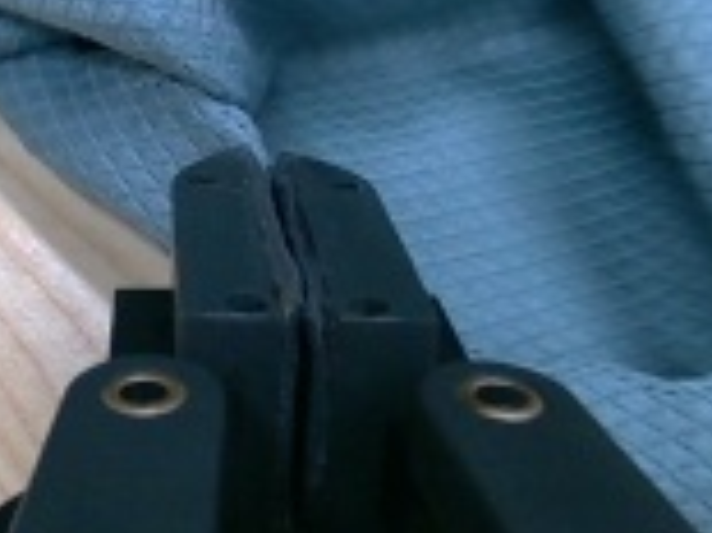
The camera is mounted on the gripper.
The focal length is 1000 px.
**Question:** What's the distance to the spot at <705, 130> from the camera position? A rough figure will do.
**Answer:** roughly 0.11 m

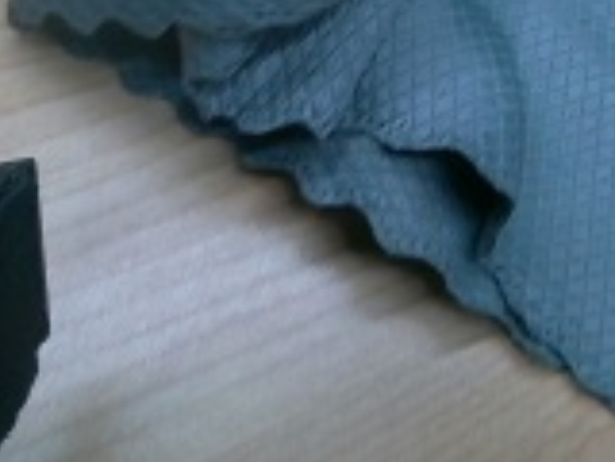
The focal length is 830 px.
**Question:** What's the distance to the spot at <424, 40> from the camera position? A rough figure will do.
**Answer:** roughly 0.13 m

